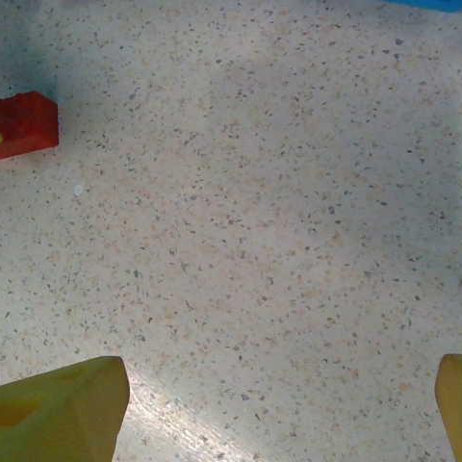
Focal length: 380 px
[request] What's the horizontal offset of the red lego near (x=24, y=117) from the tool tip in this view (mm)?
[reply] Roughly 163 mm to the left for the red lego near (x=24, y=117).
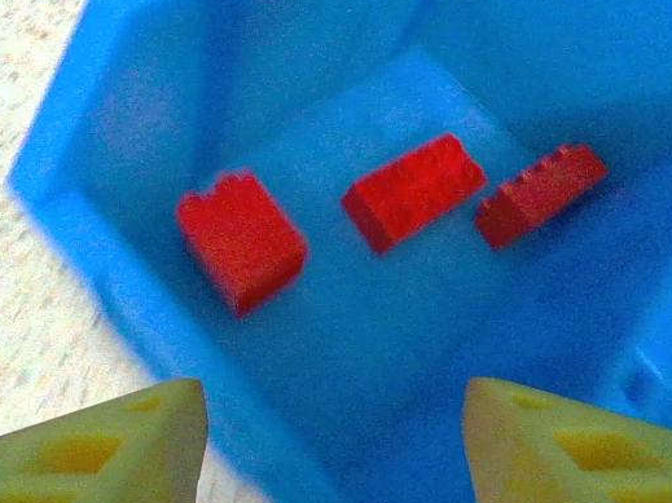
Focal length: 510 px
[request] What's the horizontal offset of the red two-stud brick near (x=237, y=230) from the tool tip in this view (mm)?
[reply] Roughly 34 mm to the left for the red two-stud brick near (x=237, y=230).
